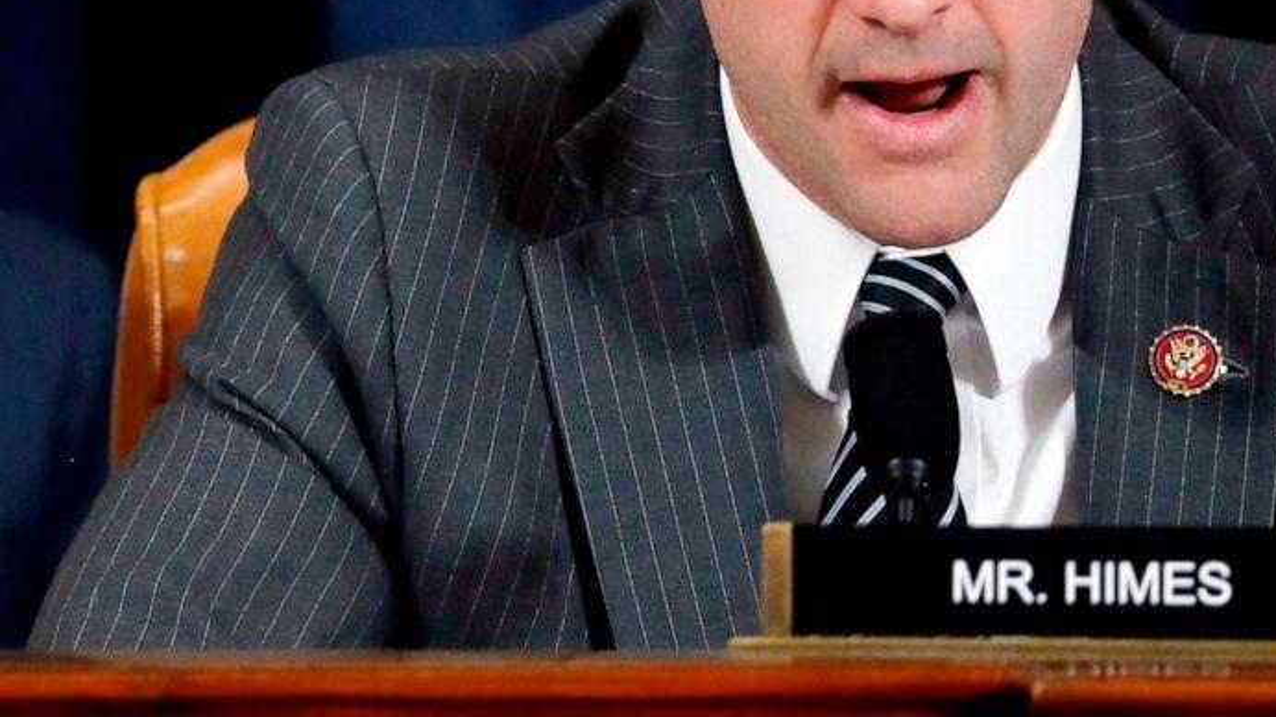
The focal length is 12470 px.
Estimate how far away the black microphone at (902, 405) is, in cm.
416.4
